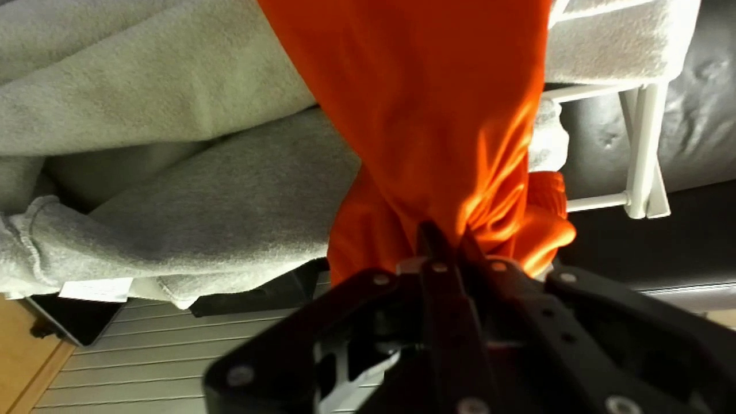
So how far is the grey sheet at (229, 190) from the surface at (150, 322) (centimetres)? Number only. 153.7
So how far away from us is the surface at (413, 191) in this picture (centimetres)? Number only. 16.2
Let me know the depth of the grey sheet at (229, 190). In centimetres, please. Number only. 27.9
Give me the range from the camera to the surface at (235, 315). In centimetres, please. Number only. 155.0
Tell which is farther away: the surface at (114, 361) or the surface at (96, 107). surface at (114, 361)
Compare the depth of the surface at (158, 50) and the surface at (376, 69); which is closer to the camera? surface at (376, 69)
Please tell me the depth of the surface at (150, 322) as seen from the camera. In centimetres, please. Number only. 156.3
